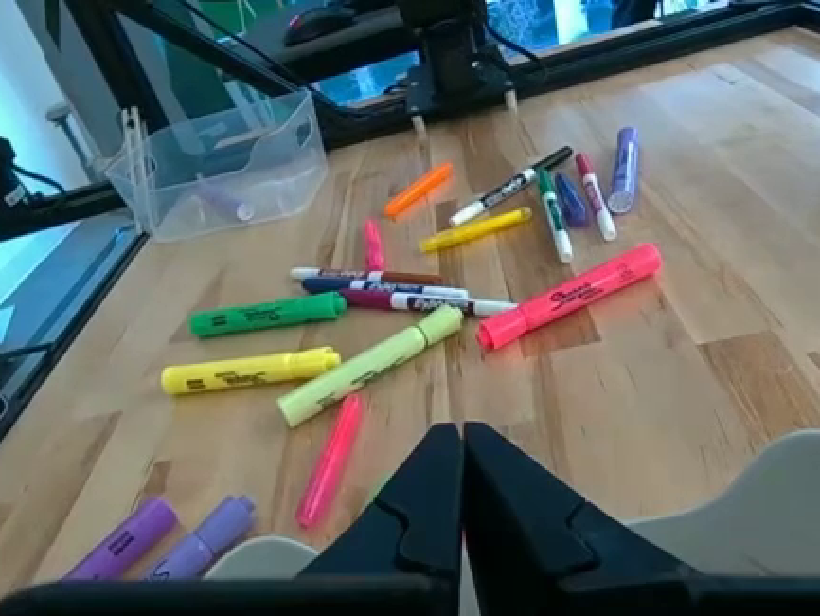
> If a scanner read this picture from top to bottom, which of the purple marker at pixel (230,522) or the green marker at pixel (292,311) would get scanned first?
the green marker
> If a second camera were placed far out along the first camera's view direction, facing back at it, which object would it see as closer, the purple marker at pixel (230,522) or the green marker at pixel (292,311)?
the green marker
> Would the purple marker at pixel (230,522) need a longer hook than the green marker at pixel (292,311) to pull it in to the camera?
no
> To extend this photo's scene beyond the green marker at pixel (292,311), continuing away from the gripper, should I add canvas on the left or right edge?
left
